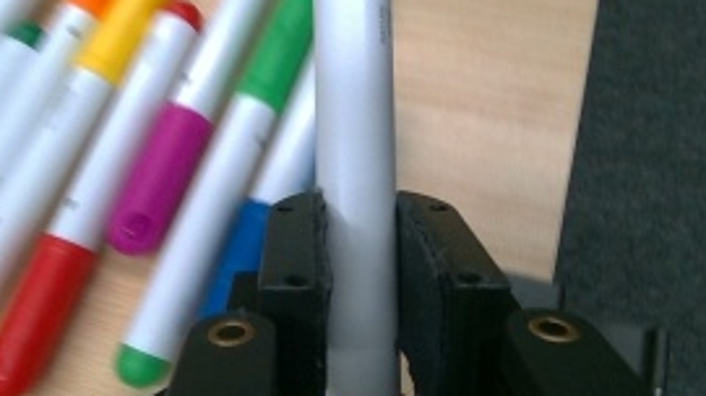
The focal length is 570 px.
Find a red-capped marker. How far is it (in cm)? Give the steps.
Position in the image: (66, 254)
Edge pixels: (68, 190), (110, 210)
Span in the image = sqrt((110 - 68)**2 + (210 - 190)**2) = 47 px
Actual span ~ 1.4 cm
Distance = focal length * actual span / span in the image = 570 * 1.4 / 47 = 17.0 cm
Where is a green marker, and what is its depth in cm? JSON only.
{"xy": [173, 295], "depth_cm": 15.8}
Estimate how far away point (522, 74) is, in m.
0.187
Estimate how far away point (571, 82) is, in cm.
18.4
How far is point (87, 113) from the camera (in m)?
0.182
